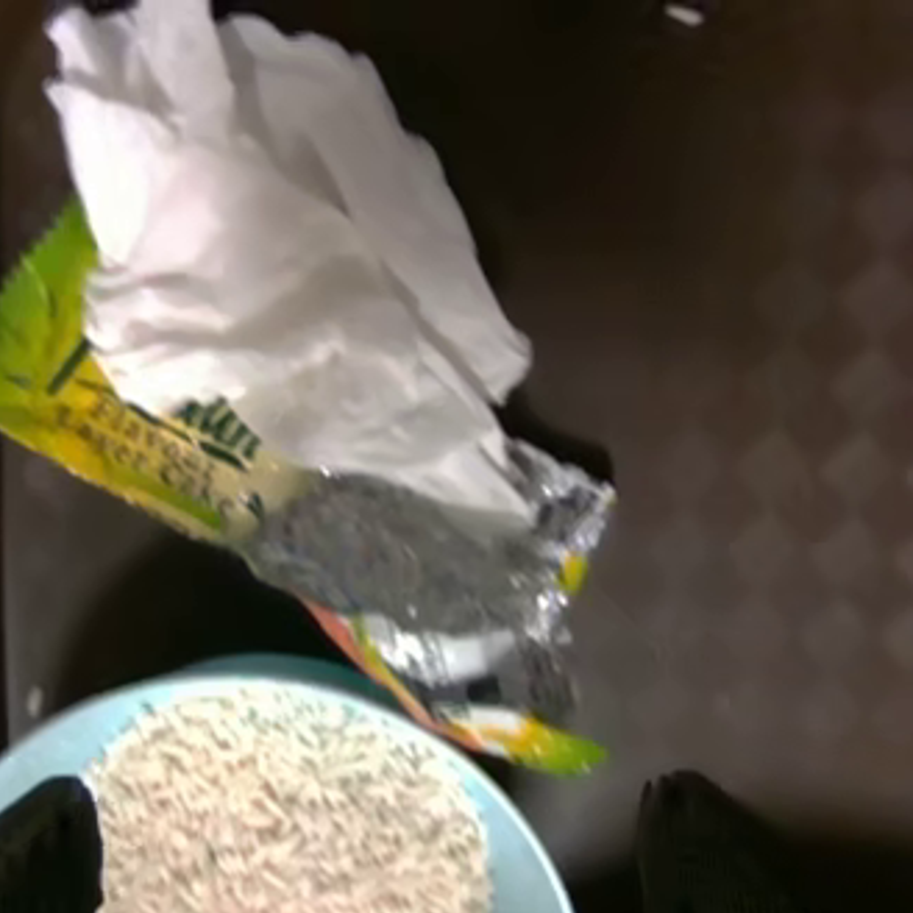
Depth-wise, along the approach, the rice lies in front of the fingers by 2.7 inches.
The gripper is lined up with the rice once it moves 0.6 inches left and 2.9 inches down.
